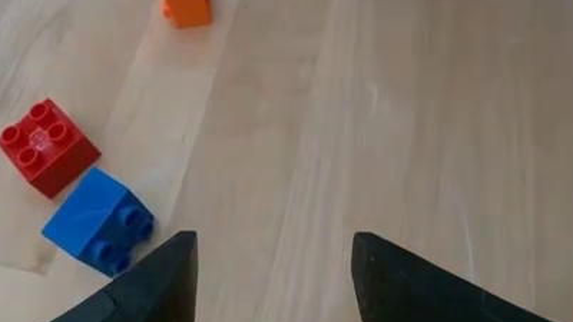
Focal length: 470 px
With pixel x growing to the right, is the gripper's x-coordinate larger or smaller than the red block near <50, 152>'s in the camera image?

Larger.

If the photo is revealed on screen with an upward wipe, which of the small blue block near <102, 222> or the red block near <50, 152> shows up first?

The small blue block.

